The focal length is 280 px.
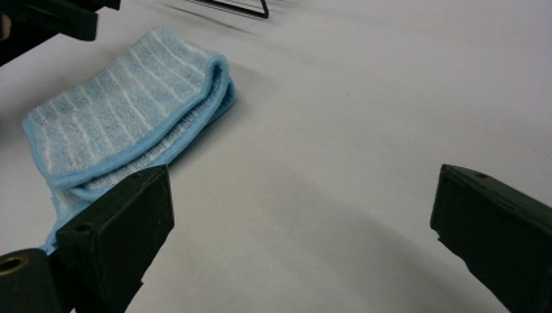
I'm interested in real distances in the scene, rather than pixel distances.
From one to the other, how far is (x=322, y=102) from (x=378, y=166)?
0.210 feet

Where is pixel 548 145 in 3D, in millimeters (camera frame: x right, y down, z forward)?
(134, -6, 137)

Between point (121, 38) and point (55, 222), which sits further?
point (121, 38)

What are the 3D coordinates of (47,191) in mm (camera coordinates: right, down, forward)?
(-176, 26, 217)

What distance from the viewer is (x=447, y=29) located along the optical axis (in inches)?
8.12

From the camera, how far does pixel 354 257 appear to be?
0.429 feet

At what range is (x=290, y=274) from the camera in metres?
0.134

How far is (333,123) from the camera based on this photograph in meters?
0.182

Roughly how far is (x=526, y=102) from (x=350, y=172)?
104mm

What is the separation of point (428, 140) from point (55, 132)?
0.870 ft

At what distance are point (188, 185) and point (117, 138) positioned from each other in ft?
0.210

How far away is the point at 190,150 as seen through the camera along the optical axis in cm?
20.2

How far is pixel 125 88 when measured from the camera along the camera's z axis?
0.789 feet

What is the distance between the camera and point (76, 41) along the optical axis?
39.5cm

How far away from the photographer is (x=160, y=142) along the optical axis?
193 millimetres

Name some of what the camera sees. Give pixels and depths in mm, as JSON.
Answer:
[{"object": "cloth", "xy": [124, 123], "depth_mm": 209}]

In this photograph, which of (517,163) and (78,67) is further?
(78,67)

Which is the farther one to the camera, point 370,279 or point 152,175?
point 370,279
